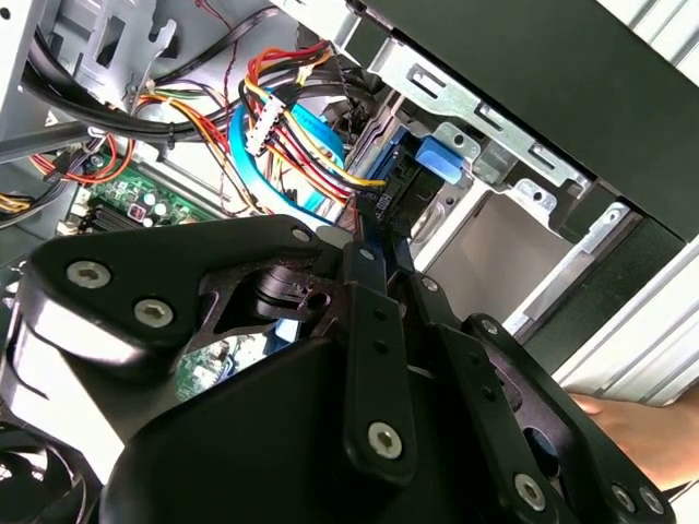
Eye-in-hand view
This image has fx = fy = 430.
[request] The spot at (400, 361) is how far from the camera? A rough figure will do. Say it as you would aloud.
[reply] Eight centimetres
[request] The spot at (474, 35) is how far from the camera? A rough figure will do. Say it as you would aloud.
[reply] Twelve centimetres
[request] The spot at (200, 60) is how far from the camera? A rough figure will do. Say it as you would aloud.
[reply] Twenty-nine centimetres
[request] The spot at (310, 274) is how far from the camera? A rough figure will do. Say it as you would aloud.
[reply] Eleven centimetres
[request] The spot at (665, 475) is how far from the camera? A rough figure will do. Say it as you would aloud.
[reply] Thirty-six centimetres
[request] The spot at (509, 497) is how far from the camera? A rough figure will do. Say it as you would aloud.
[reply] Six centimetres
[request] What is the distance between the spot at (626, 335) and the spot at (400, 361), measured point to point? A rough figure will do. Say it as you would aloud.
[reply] Thirty-seven centimetres
